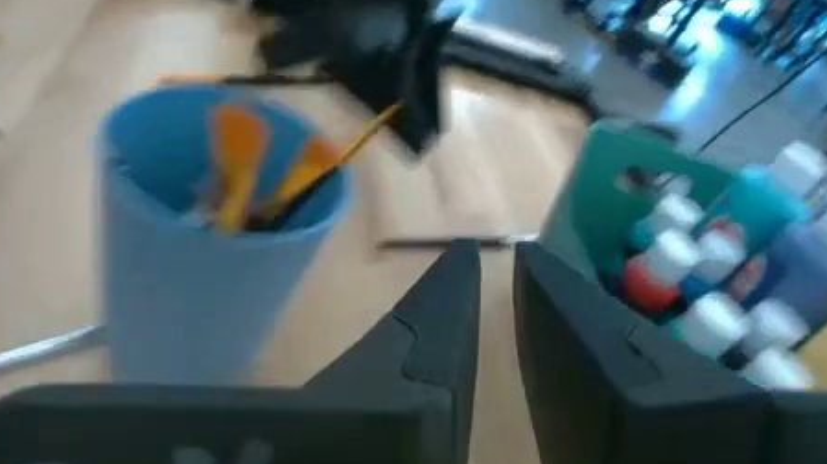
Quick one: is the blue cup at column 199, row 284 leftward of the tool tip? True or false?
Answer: true
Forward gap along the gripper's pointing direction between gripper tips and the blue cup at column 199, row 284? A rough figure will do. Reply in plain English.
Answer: For the fingertips to be even with the blue cup at column 199, row 284, the arm must advance 7 cm.
